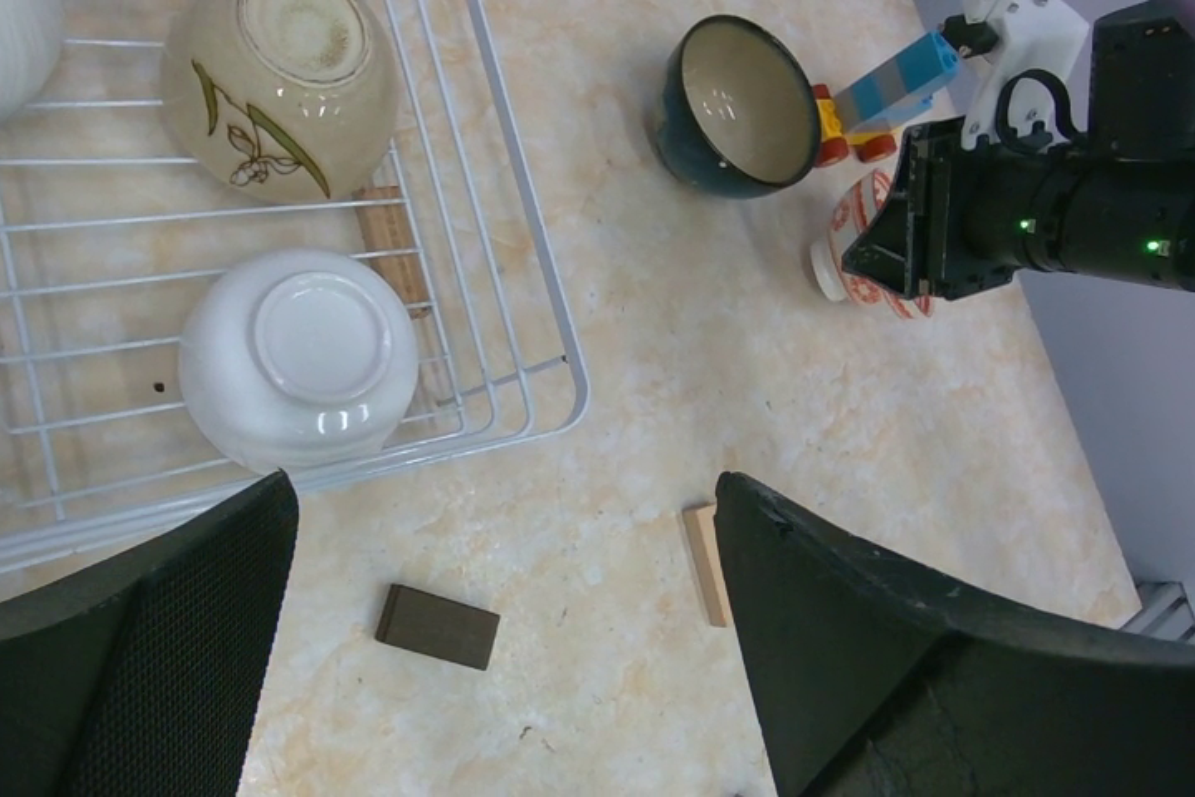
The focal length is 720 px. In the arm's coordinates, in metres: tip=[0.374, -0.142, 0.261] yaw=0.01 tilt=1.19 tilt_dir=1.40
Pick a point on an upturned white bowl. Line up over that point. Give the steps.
Upturned white bowl: at (304, 356)
Going straight down, the gripper lands at: (309, 557)
Gap right in the picture ≈ -0.022 m
Gap up in the picture ≈ 0.077 m
Picture right, in the arm's axes = (cos(yaw), sin(yaw)) = (cos(0.01), sin(0.01)) = (1.000, 0.010)
Picture up, in the arm's axes = (-sin(yaw), cos(yaw)) = (-0.010, 1.000)
Move = gap right × picture right + gap up × picture up = -0.022 × (1.000, 0.010) + 0.077 × (-0.010, 1.000) = (-0.023, 0.077) m
Goal = tip + move = (0.374, -0.142) + (-0.023, 0.077) = (0.351, -0.065) m
Length of the move = √((-0.023)² + 0.077²) = 0.080 m
Already lined up (within 0.02 m)? 0.080 ≥ 0.02, so no
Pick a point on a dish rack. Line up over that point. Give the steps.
Dish rack: at (523, 356)
Going straight down, the gripper lands at: (309, 557)
Gap right in the picture ≈ 0.117 m
Gap up in the picture ≈ 0.124 m
Picture right, in the arm's axes = (cos(yaw), sin(yaw)) = (cos(0.01), sin(0.01)) = (1.000, 0.010)
Picture up, in the arm's axes = (-sin(yaw), cos(yaw)) = (-0.010, 1.000)
Move = gap right × picture right + gap up × picture up = 0.117 × (1.000, 0.010) + 0.124 × (-0.010, 1.000) = (0.116, 0.125) m
Goal = tip + move = (0.374, -0.142) + (0.116, 0.125) = (0.490, -0.017) m
Length of the move = √(0.116² + 0.125²) = 0.171 m
Already lined up (within 0.02 m)? 0.171 ≥ 0.02, so no
